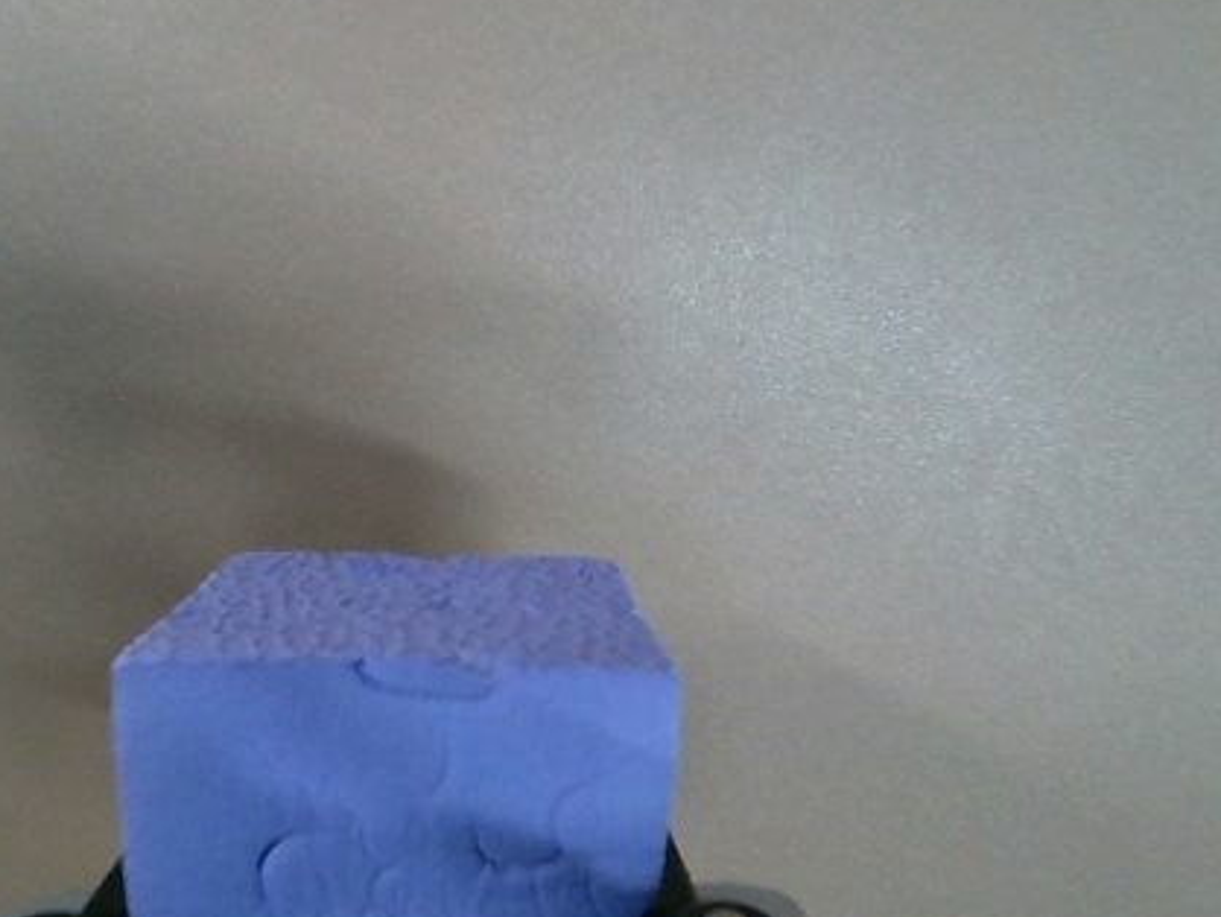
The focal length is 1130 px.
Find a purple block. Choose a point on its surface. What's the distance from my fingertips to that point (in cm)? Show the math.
Where the fingertips would meet: at (411, 816), depth ≈ 16.4 cm
Purple block: at (398, 766), depth ≈ 11.1 cm
Forward = object depth - fingertip depth = 11.1 - 16.4 = -5.3 cm
Right of the fingertips ≈ 0.2 cm
Down from the fingertips ≈ -2.4 cm
Distance = √(forward² + right² + down²) = √((-5.3)² + 0.2² + (-2.4)²) = 5.8 cm
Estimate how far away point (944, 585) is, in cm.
23.3
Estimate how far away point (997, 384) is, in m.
0.228
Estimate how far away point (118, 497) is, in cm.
23.5
